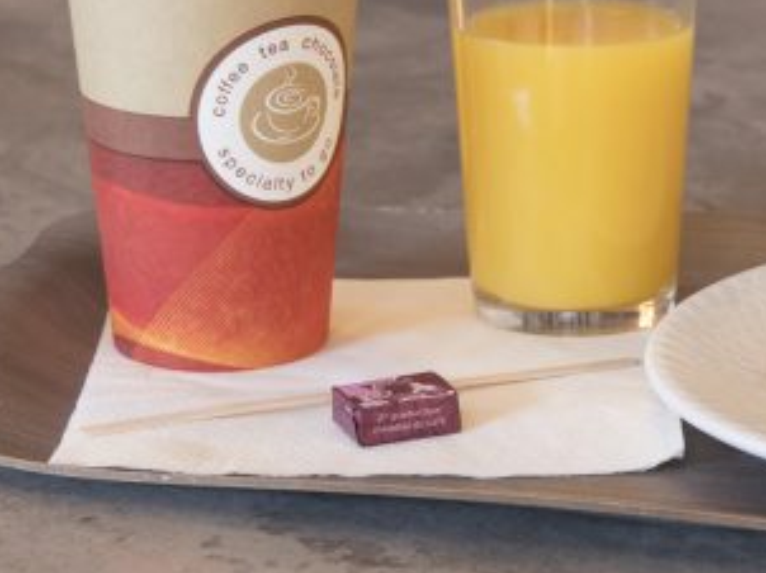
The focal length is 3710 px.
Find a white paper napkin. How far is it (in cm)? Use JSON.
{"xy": [379, 351], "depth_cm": 100.1}
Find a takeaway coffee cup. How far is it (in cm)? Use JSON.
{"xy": [214, 72], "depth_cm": 95.1}
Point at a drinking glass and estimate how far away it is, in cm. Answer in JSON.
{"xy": [571, 107], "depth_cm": 101.9}
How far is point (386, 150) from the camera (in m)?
1.247
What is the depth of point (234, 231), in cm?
97.3
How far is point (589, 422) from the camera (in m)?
0.953
